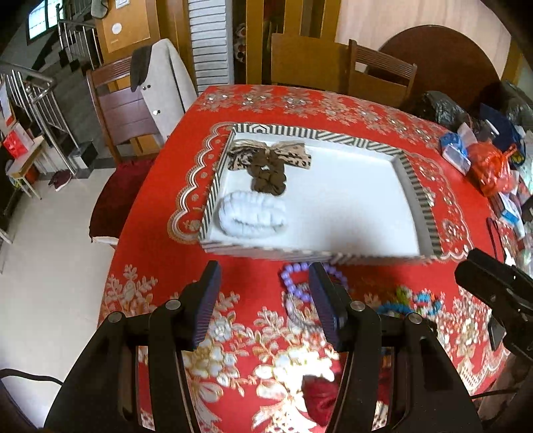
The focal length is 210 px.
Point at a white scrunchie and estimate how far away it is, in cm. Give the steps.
Position in the image: (247, 214)
Edges: (218, 214), (285, 214)
Apparent size = 285 - 218 = 67 px
Real size ~ 7.9 cm
Depth = focal length * real size / apparent size = 210 * 7.9 / 67 = 24.8 cm
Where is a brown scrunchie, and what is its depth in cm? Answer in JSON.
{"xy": [269, 181], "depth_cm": 27.7}
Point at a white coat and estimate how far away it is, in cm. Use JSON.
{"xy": [167, 89], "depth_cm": 61.6}
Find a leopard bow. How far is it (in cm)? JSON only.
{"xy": [291, 152], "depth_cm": 30.4}
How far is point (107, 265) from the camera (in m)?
0.935
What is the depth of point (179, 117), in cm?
71.7
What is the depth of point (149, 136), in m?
1.079
